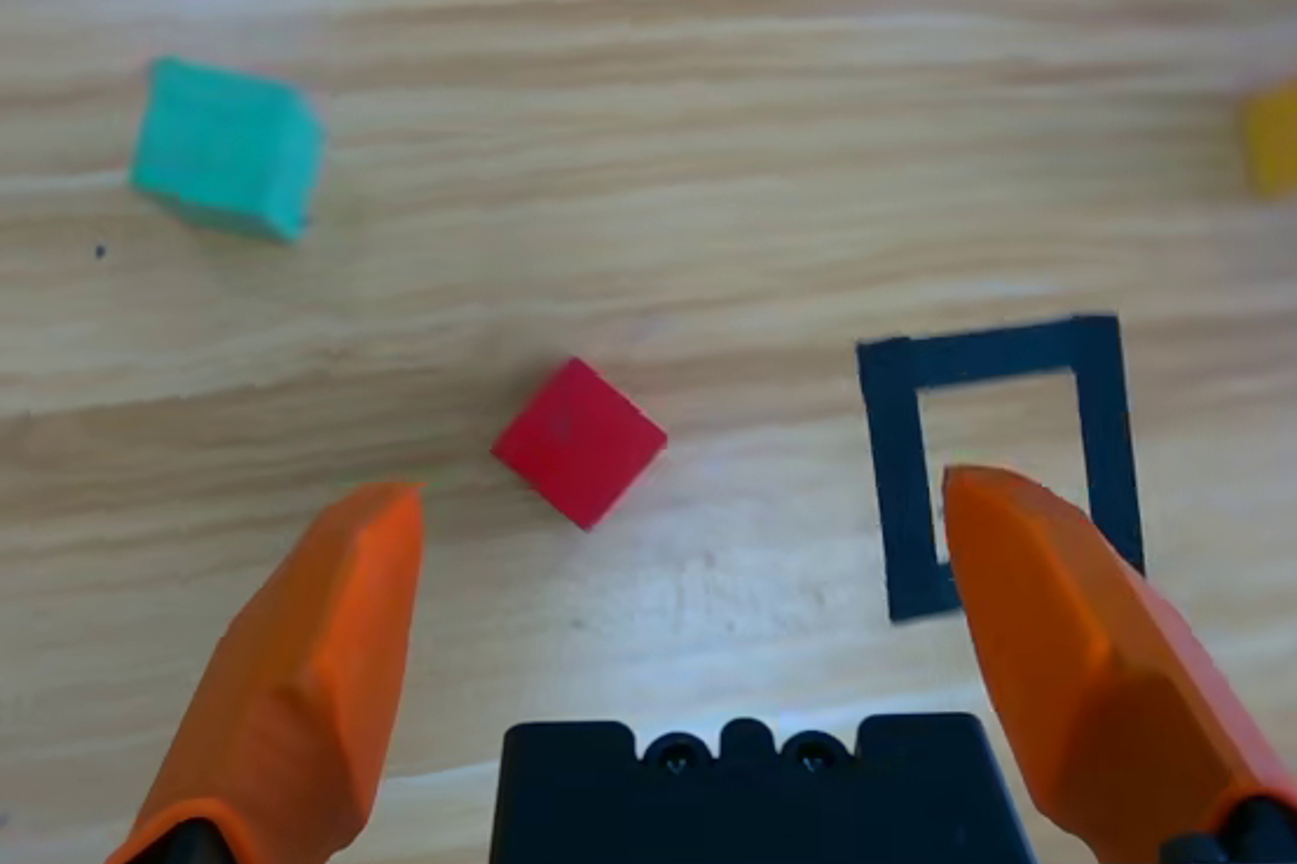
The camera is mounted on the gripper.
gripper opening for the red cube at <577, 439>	40 millimetres
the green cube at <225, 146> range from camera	272 millimetres
